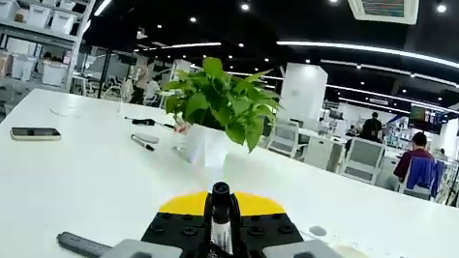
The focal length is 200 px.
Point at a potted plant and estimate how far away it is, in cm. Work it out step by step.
Location: (225, 106)
Opposite edges: (203, 63), (240, 144)
Apparent span = √((240 - 203)² + (144 - 63)²) = 89 px
Real span ≈ 25.4 cm
Distance = focal length × real span / apparent span = 200 × 25.4 / 89 = 57.1 cm
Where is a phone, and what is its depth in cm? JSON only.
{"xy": [45, 135], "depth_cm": 41.6}
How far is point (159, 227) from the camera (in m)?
0.067
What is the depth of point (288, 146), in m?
3.098
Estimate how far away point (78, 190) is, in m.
0.283
